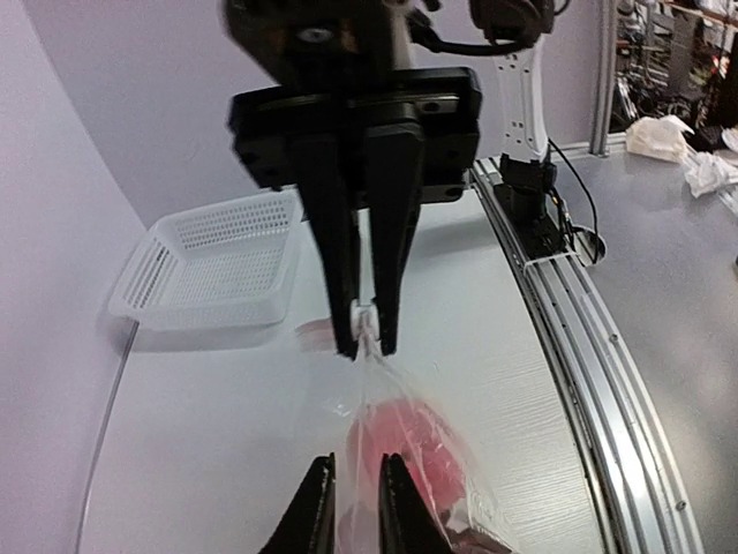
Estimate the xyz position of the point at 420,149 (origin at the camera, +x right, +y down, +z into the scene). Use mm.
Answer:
(21, -41, 128)

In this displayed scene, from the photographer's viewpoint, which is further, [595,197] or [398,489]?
[595,197]

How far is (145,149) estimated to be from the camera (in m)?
0.71

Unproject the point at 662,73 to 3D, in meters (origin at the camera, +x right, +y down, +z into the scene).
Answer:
(2.363, -1.529, 2.143)

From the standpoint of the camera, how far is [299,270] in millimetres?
700

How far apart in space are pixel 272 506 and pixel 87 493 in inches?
13.60

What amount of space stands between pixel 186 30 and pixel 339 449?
2.318 ft

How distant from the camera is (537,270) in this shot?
56.8 cm

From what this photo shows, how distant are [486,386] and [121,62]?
0.82 metres

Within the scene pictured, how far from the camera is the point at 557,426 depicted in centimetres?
40.6

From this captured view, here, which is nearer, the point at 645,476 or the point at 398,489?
the point at 398,489

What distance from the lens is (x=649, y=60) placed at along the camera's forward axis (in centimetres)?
219.2

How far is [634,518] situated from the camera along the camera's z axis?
11.46 inches

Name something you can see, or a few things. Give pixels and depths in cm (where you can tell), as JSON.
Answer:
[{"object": "bag", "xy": [398, 428]}, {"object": "basket", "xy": [209, 305], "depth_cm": 54.0}, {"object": "zipper", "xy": [366, 317], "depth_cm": 14.1}]

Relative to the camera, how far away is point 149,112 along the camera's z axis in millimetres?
653

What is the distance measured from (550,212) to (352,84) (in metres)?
0.60

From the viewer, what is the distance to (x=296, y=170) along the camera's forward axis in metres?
0.14

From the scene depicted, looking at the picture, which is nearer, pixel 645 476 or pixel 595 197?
pixel 645 476
